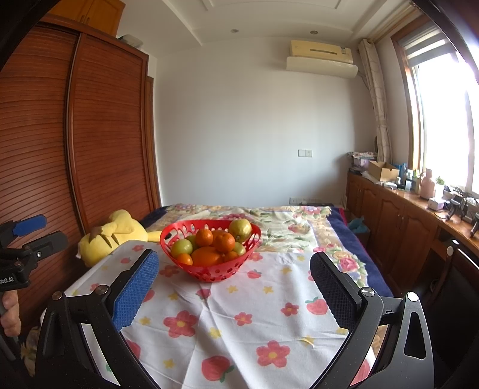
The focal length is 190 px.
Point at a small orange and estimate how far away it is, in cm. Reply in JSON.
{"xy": [223, 242], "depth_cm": 38.2}
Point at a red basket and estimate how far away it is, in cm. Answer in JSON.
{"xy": [215, 273], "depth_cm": 34.8}
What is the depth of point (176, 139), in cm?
222.0
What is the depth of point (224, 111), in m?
2.02
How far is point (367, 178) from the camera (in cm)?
150.3
